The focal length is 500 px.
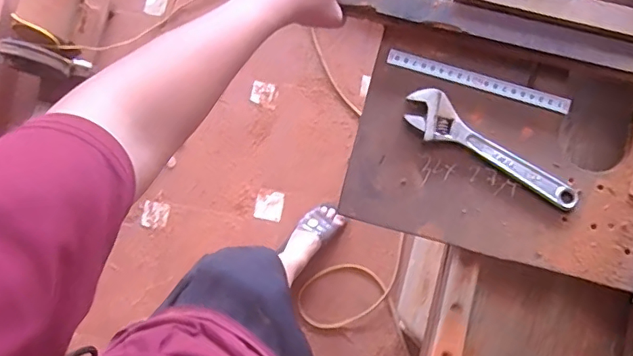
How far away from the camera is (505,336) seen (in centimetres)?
56.0

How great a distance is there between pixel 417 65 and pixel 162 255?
3.318 feet

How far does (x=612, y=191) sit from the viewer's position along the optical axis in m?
0.524

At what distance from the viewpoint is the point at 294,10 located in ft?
1.589

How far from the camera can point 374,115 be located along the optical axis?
53.9 cm

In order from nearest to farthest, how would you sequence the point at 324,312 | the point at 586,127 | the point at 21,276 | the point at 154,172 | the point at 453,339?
1. the point at 21,276
2. the point at 154,172
3. the point at 453,339
4. the point at 586,127
5. the point at 324,312

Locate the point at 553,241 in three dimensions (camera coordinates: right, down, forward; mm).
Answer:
(241, 64, 517)

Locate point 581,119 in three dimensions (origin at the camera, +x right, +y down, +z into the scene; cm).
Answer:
(31.1, -6.9, 58.9)

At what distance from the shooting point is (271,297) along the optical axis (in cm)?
65.5

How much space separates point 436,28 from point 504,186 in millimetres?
182

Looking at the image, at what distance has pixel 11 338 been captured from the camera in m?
0.202

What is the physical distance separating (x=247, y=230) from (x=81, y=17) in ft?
2.426

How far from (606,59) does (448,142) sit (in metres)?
0.193

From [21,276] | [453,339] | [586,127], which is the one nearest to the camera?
[21,276]

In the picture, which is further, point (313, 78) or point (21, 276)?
point (313, 78)

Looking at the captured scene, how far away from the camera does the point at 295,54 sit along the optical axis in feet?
4.795

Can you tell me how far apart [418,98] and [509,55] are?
0.113 m

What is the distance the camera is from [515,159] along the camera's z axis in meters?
0.528

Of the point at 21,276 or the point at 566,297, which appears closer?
the point at 21,276

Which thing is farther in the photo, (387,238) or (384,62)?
(387,238)

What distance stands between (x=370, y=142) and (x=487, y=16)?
0.603 feet

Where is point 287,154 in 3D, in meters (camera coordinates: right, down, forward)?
(-0.078, -0.067, 1.396)

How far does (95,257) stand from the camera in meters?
0.252
